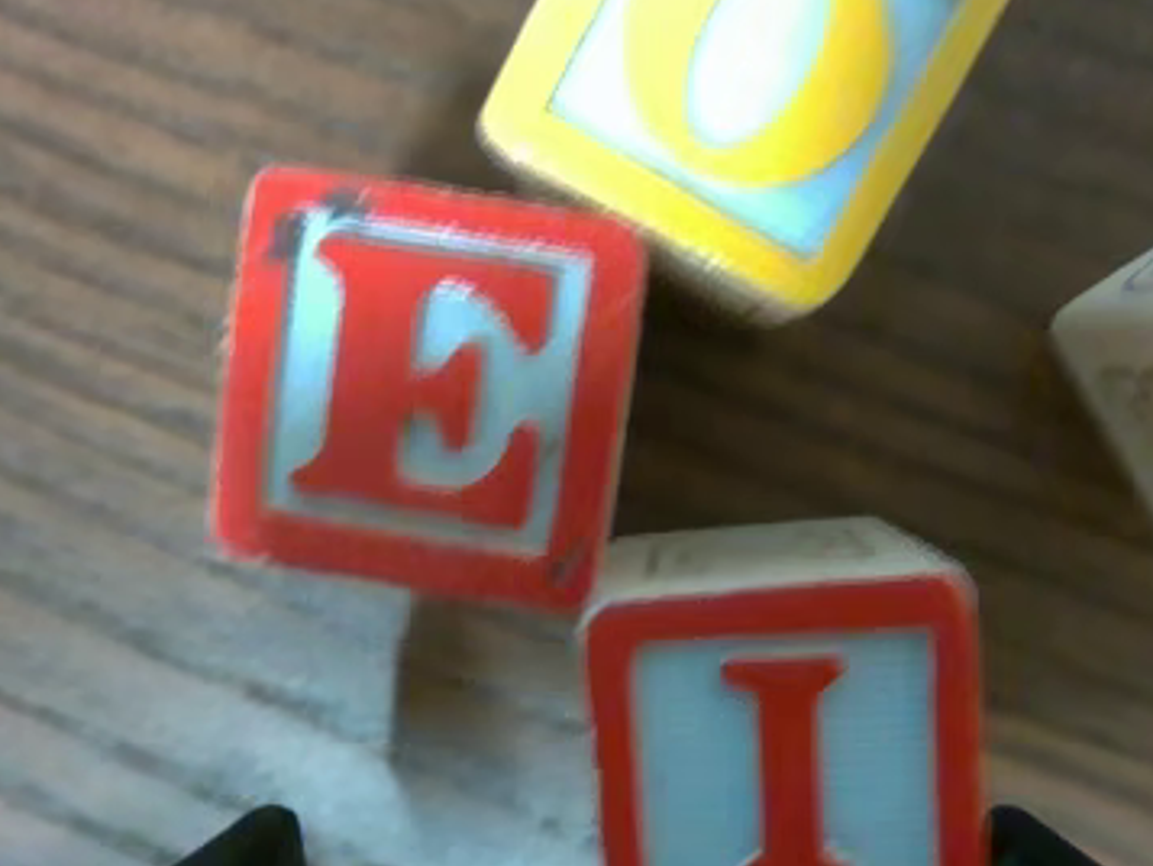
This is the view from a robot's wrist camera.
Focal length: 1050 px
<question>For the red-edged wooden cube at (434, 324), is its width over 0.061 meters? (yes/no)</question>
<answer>No</answer>
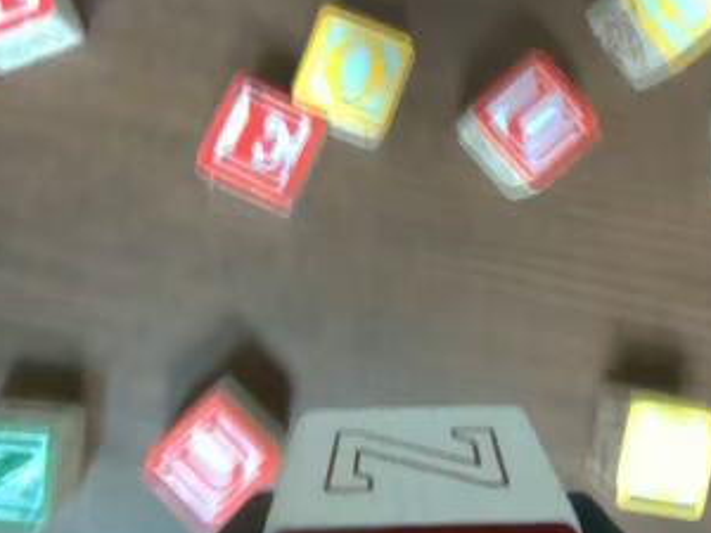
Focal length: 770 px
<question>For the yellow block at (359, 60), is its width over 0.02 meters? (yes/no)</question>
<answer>Yes</answer>
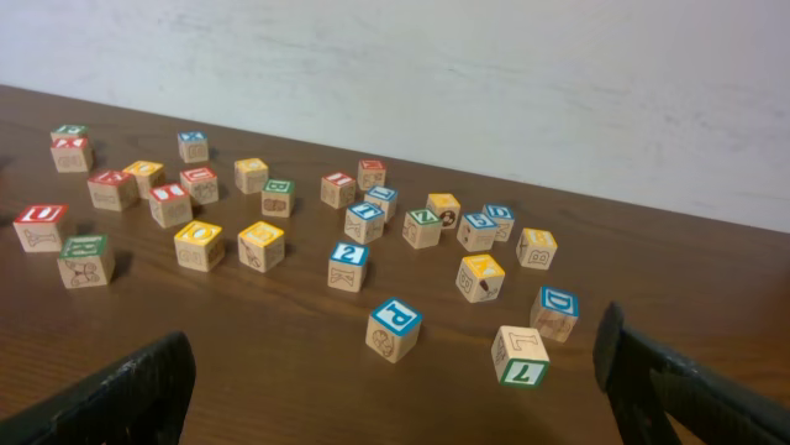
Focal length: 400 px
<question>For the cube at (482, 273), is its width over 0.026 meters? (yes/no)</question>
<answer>Yes</answer>
